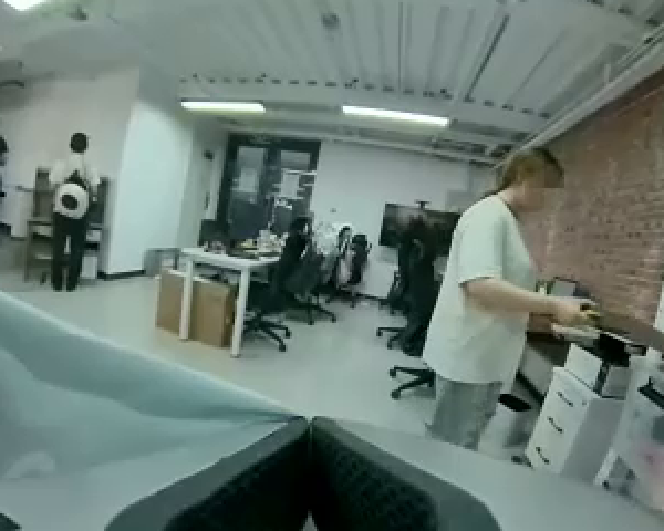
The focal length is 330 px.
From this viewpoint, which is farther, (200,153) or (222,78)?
(200,153)

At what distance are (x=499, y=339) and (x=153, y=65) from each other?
4.697 meters

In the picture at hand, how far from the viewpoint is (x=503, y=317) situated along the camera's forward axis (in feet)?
3.484

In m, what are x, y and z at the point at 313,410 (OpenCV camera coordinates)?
(-0.108, 0.875, 1.924)

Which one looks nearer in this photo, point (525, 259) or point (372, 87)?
point (525, 259)

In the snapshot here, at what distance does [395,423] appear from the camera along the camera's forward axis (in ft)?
6.290

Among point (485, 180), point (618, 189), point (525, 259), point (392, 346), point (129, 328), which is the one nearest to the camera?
point (525, 259)

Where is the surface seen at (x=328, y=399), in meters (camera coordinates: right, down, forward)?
(-0.017, 0.872, 2.093)

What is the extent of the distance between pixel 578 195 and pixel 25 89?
722.3 cm

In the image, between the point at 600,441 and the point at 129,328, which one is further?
the point at 129,328

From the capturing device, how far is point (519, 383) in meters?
2.835

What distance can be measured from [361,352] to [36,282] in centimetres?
357.5

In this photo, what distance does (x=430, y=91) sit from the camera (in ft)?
11.360

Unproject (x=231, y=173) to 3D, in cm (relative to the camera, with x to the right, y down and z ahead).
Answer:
(-164.0, -150.4, 519.2)

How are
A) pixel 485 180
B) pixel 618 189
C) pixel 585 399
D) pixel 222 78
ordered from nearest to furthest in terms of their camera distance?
1. pixel 585 399
2. pixel 618 189
3. pixel 222 78
4. pixel 485 180

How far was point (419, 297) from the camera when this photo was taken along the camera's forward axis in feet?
7.818

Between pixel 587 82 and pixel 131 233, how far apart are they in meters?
5.323

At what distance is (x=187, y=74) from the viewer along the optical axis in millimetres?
3753

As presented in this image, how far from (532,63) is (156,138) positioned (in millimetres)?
4431

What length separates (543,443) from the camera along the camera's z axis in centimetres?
148.1

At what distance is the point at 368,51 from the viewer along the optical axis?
9.392 feet

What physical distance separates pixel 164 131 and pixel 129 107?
27.55 inches

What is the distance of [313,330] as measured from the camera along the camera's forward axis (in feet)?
11.445
